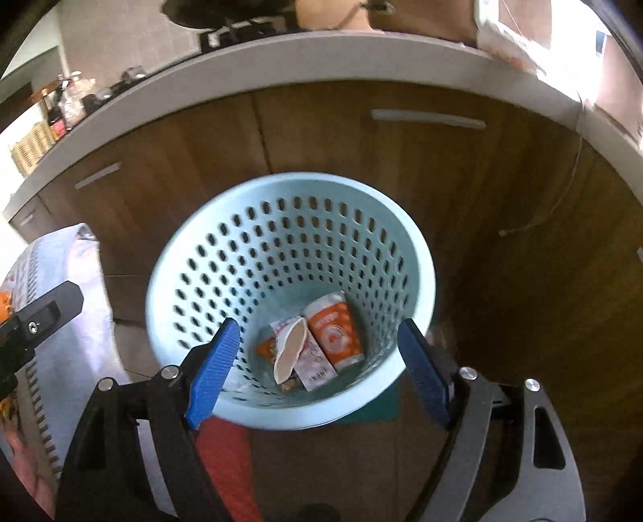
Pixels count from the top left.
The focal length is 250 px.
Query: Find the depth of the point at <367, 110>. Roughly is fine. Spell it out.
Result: Twenty-three centimetres.
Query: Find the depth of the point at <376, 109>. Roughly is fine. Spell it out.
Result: Twenty-three centimetres.
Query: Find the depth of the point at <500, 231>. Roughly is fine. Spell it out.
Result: Thirty-seven centimetres.
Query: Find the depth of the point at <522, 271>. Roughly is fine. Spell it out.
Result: Thirty-five centimetres.
